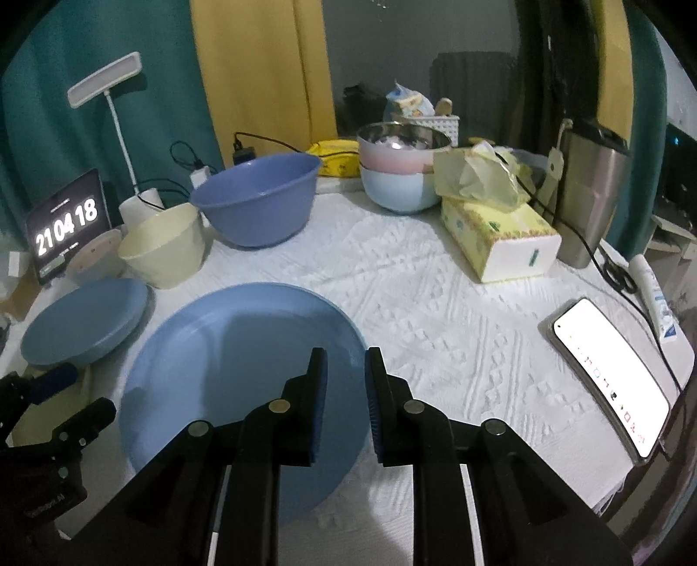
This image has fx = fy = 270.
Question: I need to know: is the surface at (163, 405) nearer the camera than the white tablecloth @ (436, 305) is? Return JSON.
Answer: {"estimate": true}

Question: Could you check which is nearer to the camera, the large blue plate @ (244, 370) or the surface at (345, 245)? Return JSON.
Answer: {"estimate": "large blue plate @ (244, 370)"}

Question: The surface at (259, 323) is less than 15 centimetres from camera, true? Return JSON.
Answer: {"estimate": false}

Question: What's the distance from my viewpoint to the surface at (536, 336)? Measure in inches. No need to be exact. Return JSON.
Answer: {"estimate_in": 7}

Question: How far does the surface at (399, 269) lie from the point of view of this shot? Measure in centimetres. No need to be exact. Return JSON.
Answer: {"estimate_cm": 26}

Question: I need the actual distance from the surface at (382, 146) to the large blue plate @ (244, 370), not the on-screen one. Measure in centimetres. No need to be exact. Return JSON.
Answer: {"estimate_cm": 26}

